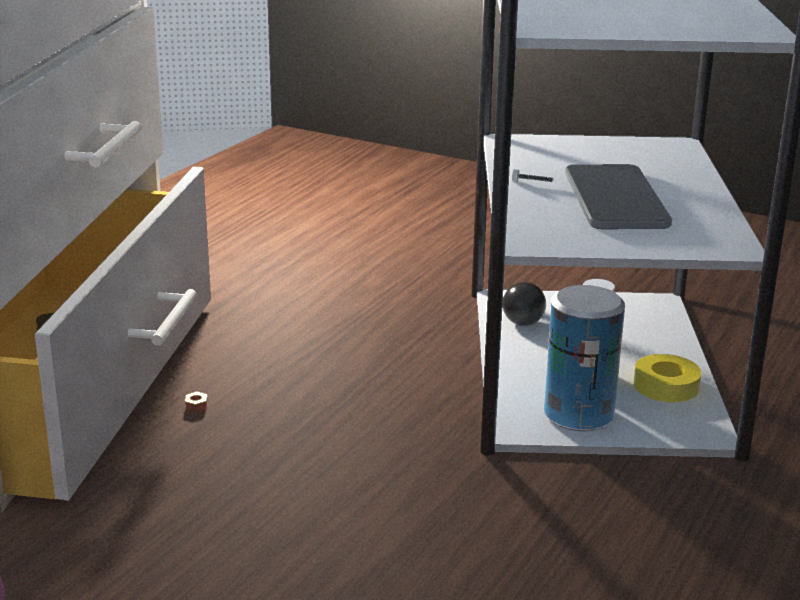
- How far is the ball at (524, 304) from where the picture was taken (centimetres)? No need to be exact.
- 133 cm
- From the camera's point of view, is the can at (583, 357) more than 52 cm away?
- yes
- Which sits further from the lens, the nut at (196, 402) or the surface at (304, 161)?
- the surface at (304, 161)
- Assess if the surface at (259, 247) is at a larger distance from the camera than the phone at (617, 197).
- yes
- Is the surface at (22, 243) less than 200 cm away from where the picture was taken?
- yes
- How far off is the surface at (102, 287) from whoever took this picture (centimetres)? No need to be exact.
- 109 cm
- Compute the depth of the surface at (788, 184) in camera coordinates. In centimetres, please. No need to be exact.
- 103 cm
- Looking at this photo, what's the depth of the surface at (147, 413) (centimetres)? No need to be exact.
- 120 cm
